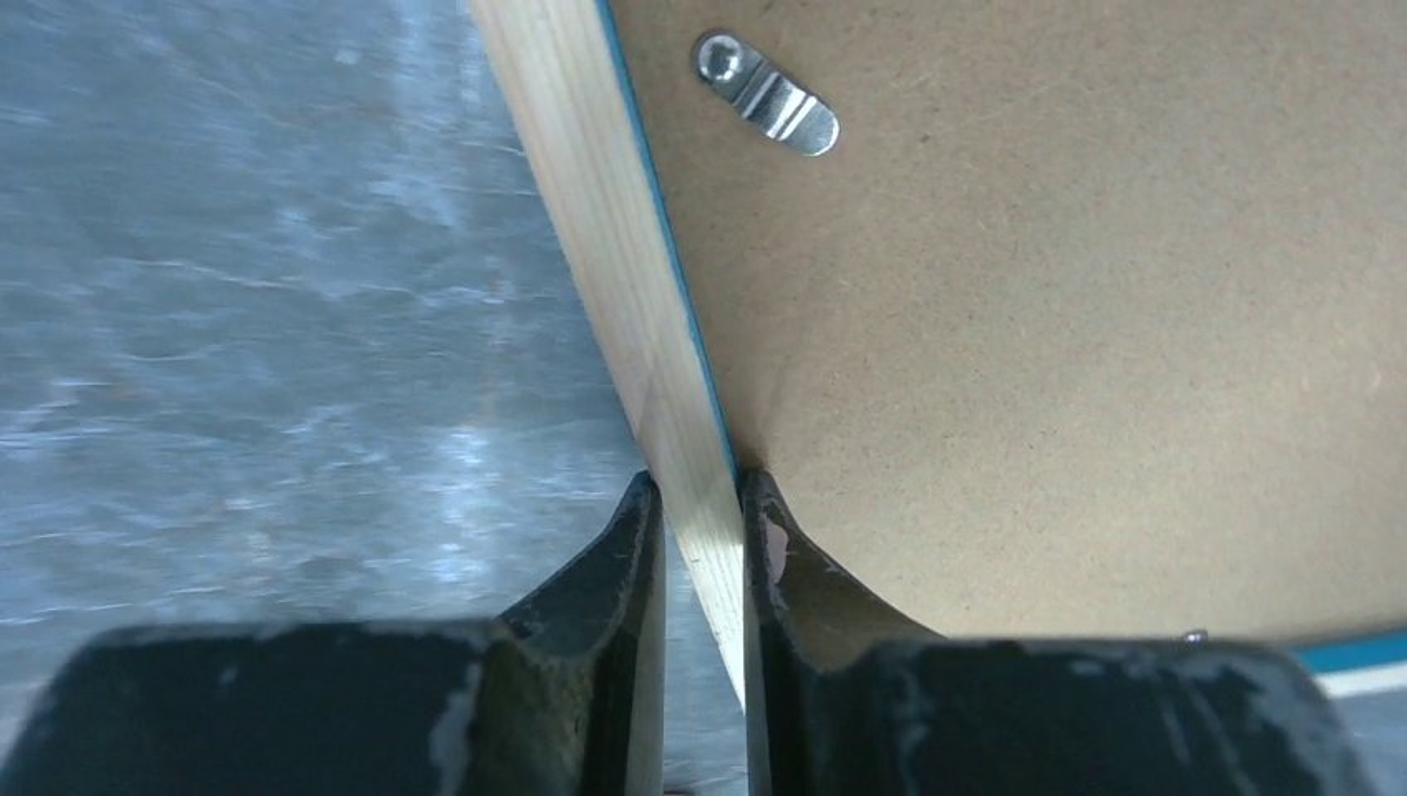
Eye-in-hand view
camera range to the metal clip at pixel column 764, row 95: 107 mm.
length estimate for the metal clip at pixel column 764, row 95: 25 mm.
